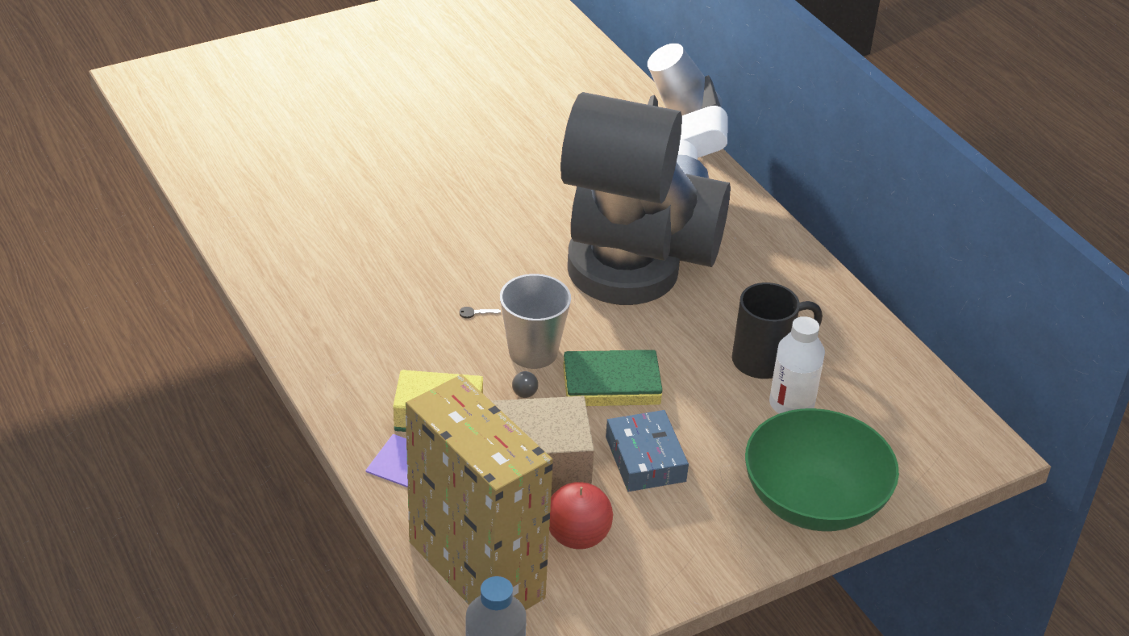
The camera is separated from the mug at 765,326 by 1.96 m.
The camera is separated from pixel 214,228 by 2.18 m.
The camera is separated from the bowl at 821,469 by 1.89 m.
